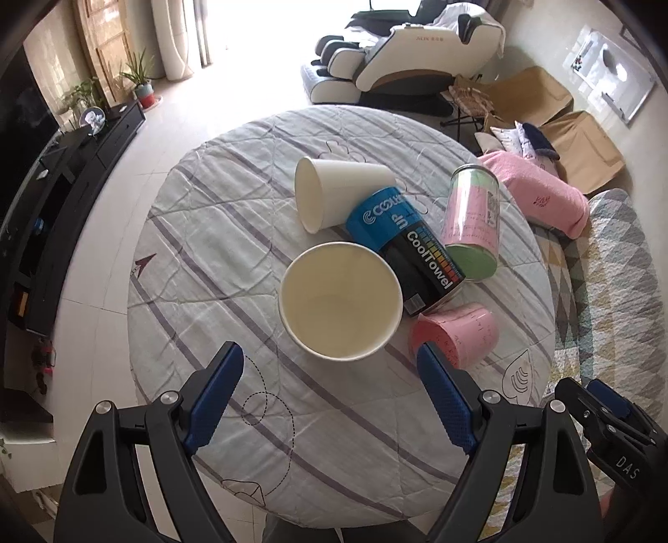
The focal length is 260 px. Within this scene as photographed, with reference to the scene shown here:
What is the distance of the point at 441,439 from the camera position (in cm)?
19.3

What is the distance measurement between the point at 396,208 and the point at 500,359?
204mm

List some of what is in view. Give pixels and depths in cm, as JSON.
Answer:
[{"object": "blue-and-black can", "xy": [411, 249], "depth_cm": 20.2}, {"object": "white paper cup", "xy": [340, 302], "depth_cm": 18.4}]

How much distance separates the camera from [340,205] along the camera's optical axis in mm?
215

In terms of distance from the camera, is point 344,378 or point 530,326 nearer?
point 344,378

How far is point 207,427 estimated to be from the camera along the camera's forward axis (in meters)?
0.072

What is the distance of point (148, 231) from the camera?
0.240 meters

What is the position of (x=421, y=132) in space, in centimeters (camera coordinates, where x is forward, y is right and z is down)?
(35.5, 15.3, -23.4)

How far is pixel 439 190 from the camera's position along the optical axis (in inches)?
12.21

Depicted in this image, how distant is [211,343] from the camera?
0.673ft

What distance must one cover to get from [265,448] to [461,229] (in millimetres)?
270

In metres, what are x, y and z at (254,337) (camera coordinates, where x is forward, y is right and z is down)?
(0.214, -0.064, 0.055)

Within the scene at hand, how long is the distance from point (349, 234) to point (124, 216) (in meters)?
1.334

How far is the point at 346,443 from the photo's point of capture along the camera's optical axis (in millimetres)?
187

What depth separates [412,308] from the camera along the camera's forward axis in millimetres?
210

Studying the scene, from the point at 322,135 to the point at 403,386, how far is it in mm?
325

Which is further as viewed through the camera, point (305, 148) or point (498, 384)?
point (305, 148)

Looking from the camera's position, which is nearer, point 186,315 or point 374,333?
point 374,333
